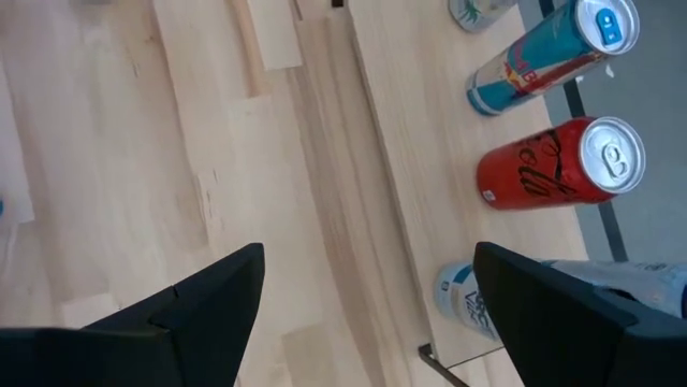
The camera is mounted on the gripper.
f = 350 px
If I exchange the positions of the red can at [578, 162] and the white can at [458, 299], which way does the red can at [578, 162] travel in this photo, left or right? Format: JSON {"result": "left"}
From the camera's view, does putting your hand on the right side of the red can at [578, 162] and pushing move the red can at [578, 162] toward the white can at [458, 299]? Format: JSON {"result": "yes"}
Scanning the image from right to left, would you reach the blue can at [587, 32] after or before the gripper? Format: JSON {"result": "before"}
